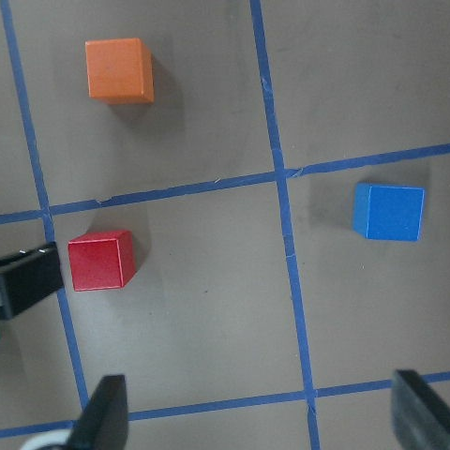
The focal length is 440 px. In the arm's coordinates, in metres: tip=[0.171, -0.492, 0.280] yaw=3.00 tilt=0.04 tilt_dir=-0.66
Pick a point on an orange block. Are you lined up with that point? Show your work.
Orange block: at (119, 63)
Where the gripper would land: (247, 255)
Error right in the picture: about -0.109 m
Error up in the picture: about 0.180 m
Picture right, in the arm's axes = (cos(yaw), sin(yaw)) = (cos(3.00), sin(3.00)) = (-0.990, 0.141)
Picture up, in the arm's axes = (-sin(yaw), cos(yaw)) = (-0.141, -0.990)
Move = error right * picture right + error up * picture up = -0.109 * (-0.990, 0.141) + 0.180 * (-0.141, -0.990) = (0.083, -0.194) m
Target = tip + move = (0.171, -0.492) + (0.083, -0.194) = (0.254, -0.686) m
Length of the move = sqrt(0.083^2 + (-0.194)^2) = 0.211 m
Lined up (within 0.02 m)? 0.211 >= 0.02, so no
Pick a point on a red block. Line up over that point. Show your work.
Red block: at (102, 260)
Where the gripper would land: (247, 255)
Error right in the picture: about -0.135 m
Error up in the picture: about 0.006 m
Picture right, in the arm's axes = (cos(yaw), sin(yaw)) = (cos(3.00), sin(3.00)) = (-0.990, 0.141)
Picture up, in the arm's axes = (-sin(yaw), cos(yaw)) = (-0.141, -0.990)
Move = error right * picture right + error up * picture up = -0.135 * (-0.990, 0.141) + 0.006 * (-0.141, -0.990) = (0.133, -0.025) m
Target = tip + move = (0.171, -0.492) + (0.133, -0.025) = (0.304, -0.517) m
Length of the move = sqrt(0.133^2 + (-0.025)^2) = 0.135 m
Lined up before moving (within 0.02 m)? 0.135 >= 0.02, so no
